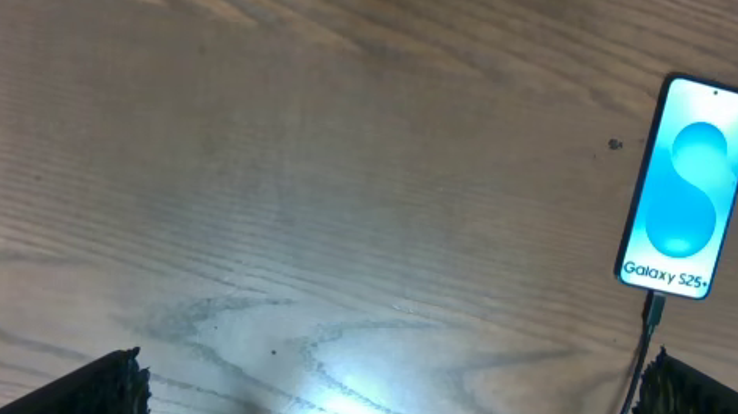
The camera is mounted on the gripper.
Prompt: Along the gripper's pointing direction, would the phone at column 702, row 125 lie beyond a 20 centimeters advance? Write 1 for yes and 0 for no.
Response: 1

Prompt: Does reaching the phone mean moving the hand left or right?
Response: Right.

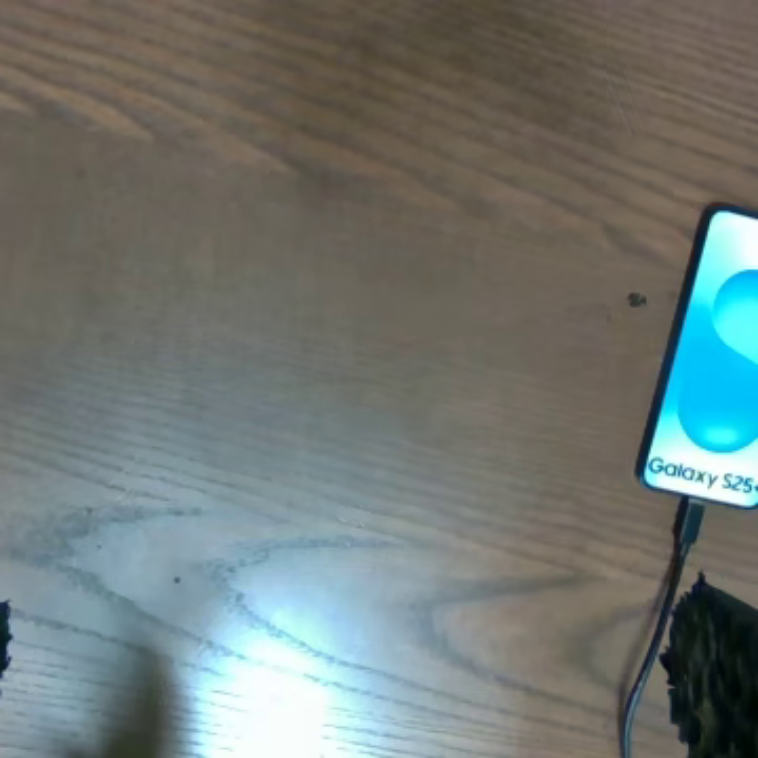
Prompt: Along the gripper's pointing direction, would the phone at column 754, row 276 lie beyond a 18 centimeters advance? Write 1 for yes and 0 for no.
Response: 1

Prompt: Does reaching the phone mean moving the hand left or right?
Response: Right.

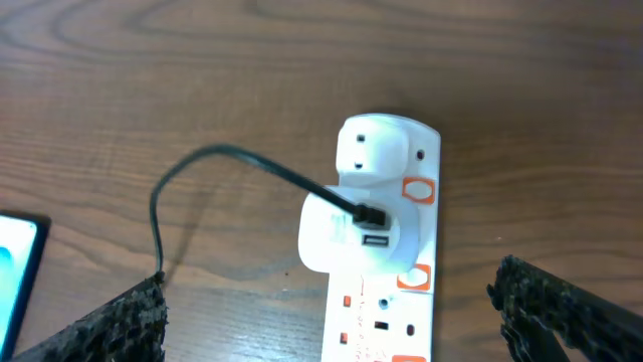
Prompt: Along the gripper's pointing direction, would the phone lie beyond a 30 centimeters advance? Write 1 for yes and 0 for no.
Response: 0

Prompt: Does reaching the phone mean moving the hand left or right?
Response: Left.

